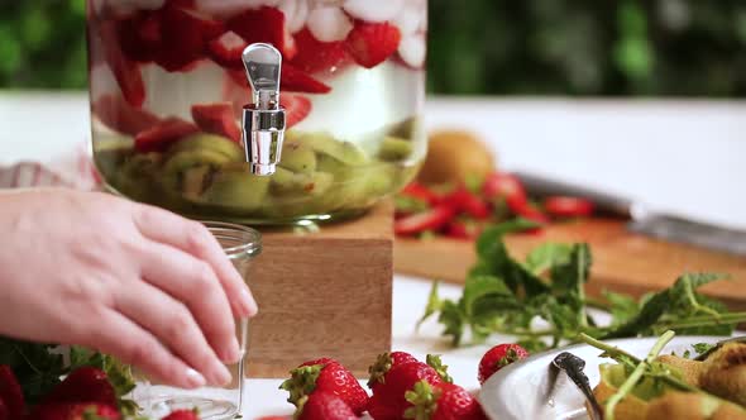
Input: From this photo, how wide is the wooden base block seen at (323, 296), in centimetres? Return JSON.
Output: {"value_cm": 13.6}
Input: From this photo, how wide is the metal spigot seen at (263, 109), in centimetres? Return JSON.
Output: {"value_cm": 2.2}
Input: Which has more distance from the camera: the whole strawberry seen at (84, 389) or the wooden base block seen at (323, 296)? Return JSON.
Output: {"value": "wooden base block"}
